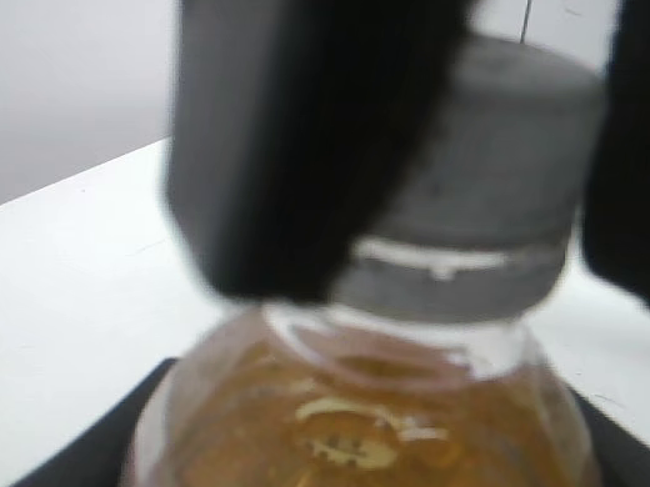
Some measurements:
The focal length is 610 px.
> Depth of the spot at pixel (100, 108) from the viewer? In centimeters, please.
Roughly 69.9 centimeters
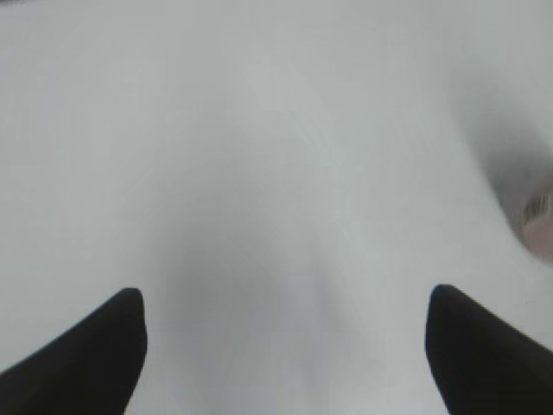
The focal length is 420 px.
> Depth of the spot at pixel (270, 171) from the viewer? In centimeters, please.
Roughly 39.0 centimeters
